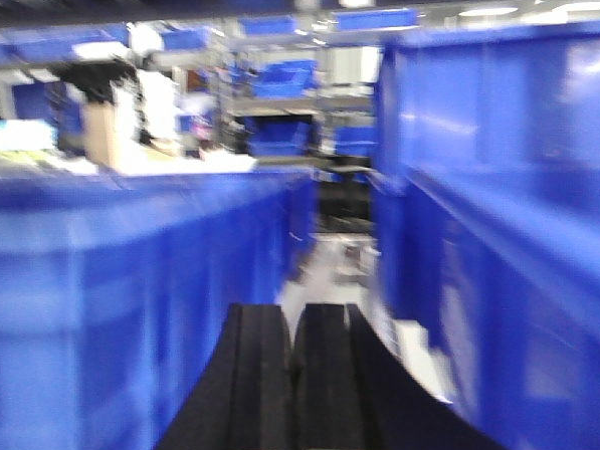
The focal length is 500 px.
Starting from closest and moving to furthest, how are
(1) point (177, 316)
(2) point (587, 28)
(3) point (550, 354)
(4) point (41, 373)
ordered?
(4) point (41, 373) → (3) point (550, 354) → (1) point (177, 316) → (2) point (587, 28)

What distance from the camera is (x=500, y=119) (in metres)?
0.556

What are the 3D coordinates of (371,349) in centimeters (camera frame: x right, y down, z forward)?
(1.3, 2.3, 9.4)

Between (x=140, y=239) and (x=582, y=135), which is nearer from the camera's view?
(x=140, y=239)

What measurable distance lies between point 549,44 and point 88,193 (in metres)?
0.524

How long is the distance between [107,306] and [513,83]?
506 mm

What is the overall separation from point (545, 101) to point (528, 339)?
40.8 cm

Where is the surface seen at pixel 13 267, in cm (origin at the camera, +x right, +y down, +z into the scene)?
(-9.5, 1.4, 16.5)

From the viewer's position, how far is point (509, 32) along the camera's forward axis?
1.726ft

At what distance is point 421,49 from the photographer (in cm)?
55.0

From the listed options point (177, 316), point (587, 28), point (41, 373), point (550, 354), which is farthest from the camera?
point (587, 28)

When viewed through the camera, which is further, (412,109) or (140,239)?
(412,109)

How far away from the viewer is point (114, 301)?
0.195 meters

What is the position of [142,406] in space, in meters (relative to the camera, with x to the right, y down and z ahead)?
(-0.070, 0.081, 0.225)

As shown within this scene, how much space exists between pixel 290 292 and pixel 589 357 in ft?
1.685

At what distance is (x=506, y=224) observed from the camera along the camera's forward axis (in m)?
0.212

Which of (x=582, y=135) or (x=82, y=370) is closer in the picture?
(x=82, y=370)

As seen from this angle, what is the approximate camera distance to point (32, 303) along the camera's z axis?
0.561ft

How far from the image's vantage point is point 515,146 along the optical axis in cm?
56.0

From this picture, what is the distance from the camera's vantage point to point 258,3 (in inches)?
36.77

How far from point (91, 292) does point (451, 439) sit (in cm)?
14.6

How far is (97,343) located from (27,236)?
1.96 inches

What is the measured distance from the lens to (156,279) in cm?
22.7
